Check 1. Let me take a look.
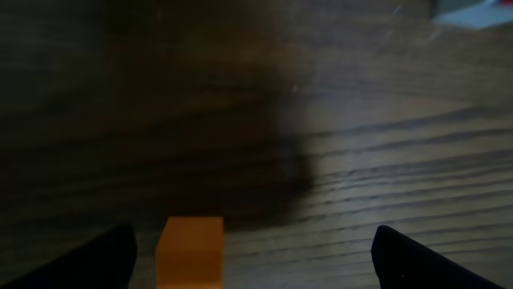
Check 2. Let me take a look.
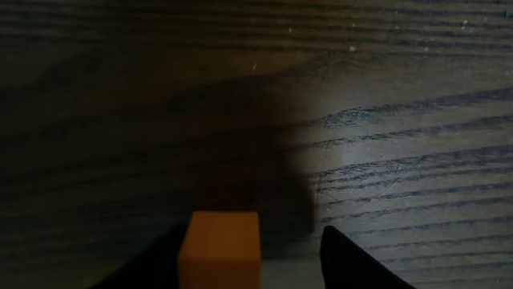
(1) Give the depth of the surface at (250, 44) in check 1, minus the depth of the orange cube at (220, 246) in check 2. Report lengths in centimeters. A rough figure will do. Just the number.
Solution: 3
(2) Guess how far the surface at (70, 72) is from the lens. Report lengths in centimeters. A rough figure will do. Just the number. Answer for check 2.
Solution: 9
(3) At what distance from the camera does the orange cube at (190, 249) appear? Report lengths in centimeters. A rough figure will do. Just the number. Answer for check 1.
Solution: 10
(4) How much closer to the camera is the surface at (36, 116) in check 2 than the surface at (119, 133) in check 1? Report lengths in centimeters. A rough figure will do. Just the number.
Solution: 2
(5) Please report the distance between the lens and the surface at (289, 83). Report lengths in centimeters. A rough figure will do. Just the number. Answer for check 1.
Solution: 12
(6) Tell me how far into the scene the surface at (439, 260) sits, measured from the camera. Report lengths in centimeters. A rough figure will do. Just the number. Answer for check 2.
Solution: 11
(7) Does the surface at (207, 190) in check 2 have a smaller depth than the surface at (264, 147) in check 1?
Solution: yep
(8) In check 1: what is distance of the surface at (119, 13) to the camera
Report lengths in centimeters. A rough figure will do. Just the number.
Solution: 10
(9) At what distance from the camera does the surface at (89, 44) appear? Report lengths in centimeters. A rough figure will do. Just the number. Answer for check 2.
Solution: 8
